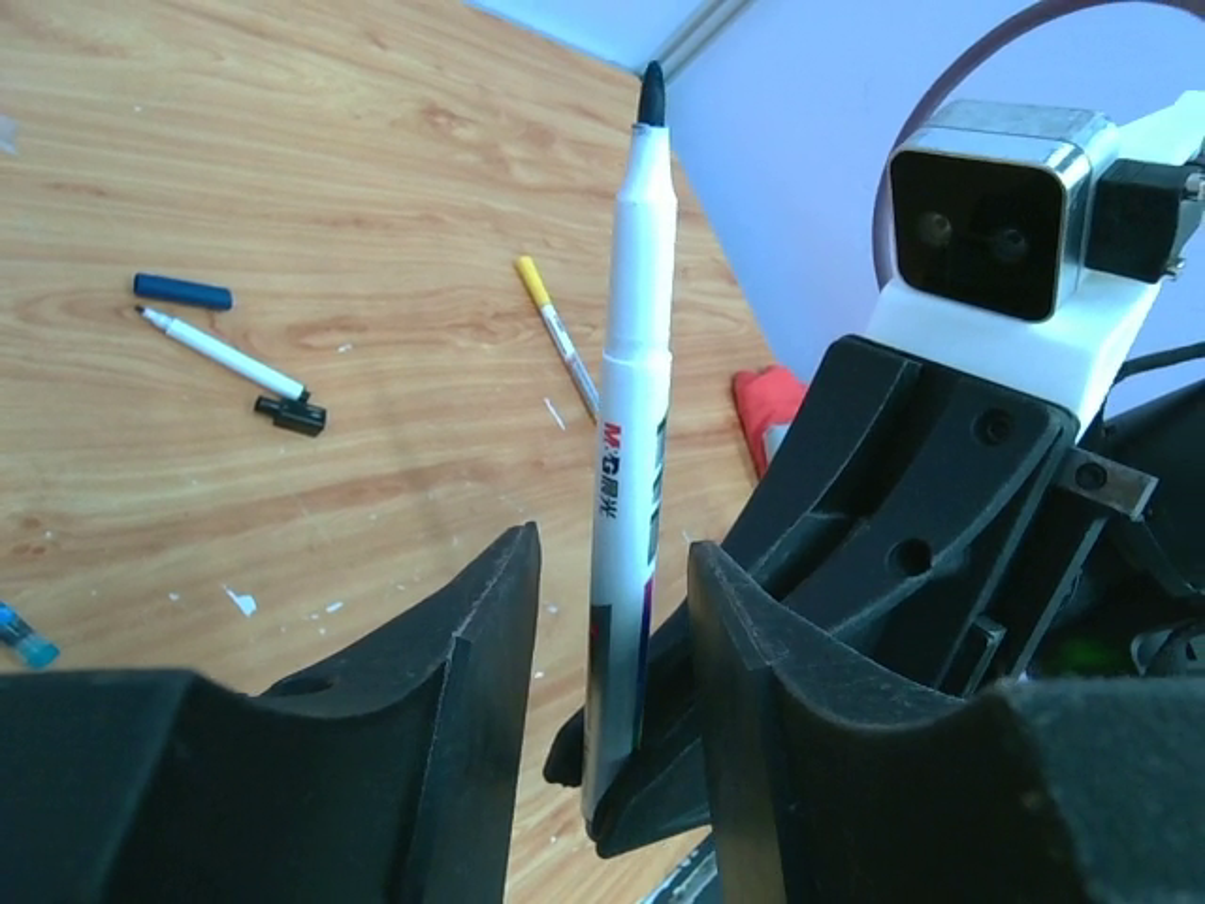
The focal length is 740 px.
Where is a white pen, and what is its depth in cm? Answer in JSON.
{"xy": [633, 400], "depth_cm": 10.9}
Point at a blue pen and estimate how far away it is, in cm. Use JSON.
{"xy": [34, 650], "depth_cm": 26.3}
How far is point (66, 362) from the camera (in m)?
0.315
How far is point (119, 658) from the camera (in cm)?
28.5
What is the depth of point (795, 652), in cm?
8.7
